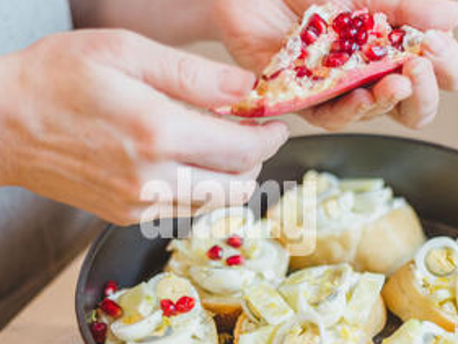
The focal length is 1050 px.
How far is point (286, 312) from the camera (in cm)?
49.0
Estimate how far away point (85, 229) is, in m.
0.641
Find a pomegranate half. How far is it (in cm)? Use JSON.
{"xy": [328, 61], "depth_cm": 49.0}
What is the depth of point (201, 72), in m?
0.415
